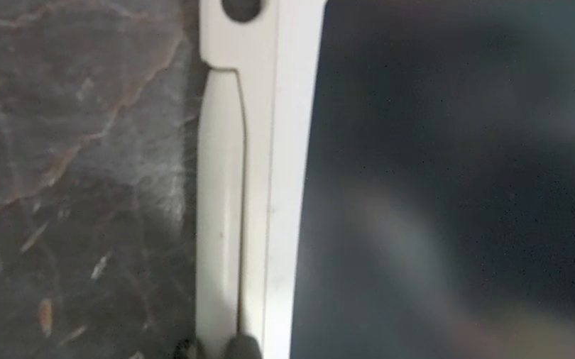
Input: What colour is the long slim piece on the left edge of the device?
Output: It is off-white.
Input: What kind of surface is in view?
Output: It is a dark, marble-like surface with lighter veins.
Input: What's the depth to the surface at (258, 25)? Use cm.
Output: approximately 7.8 cm
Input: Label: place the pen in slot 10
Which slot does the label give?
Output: Slot 10
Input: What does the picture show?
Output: A close-up of a pale-framed, flat device with a dark panel and a slim pen-like piece along its edge, beside a dark veined surface.
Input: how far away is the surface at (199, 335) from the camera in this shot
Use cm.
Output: approximately 9.8 cm
